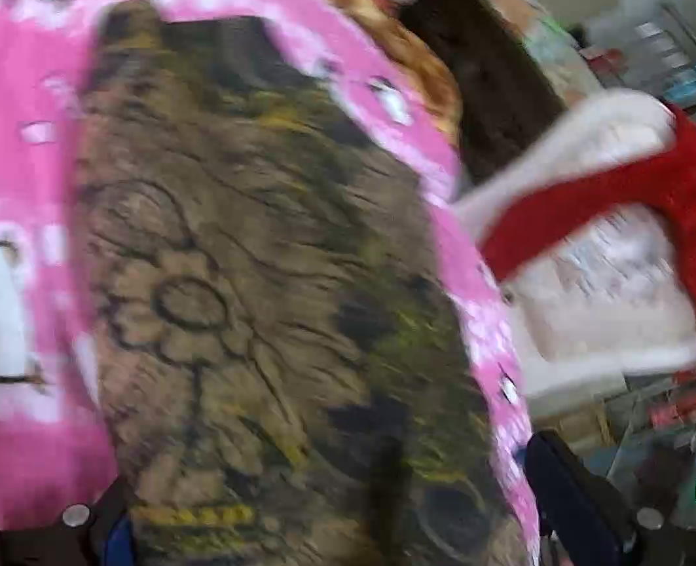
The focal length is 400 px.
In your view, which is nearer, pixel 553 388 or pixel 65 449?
pixel 65 449

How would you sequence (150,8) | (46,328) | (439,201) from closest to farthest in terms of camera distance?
(46,328)
(150,8)
(439,201)

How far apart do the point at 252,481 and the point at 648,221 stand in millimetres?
679

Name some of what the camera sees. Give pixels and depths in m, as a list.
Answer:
- folded garment (276, 329): 0.118 m

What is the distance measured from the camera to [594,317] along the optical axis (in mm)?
579

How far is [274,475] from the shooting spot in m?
0.095

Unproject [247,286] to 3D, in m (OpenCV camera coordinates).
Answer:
(-0.029, 0.001, 0.115)

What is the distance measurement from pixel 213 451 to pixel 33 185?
0.098m

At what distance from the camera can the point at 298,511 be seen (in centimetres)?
9.6

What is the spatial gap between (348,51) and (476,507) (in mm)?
306

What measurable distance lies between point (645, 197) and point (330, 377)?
604 millimetres

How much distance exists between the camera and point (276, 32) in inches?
6.79

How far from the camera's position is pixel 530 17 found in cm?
112.5

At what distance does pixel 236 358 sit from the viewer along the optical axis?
0.100 meters

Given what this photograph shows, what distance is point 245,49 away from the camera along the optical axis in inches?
5.97

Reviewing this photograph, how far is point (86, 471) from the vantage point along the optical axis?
7.8 cm

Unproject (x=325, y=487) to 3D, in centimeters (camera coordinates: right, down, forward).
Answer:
(-0.7, 5.9, 10.6)

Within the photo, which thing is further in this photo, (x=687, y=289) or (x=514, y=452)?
(x=687, y=289)
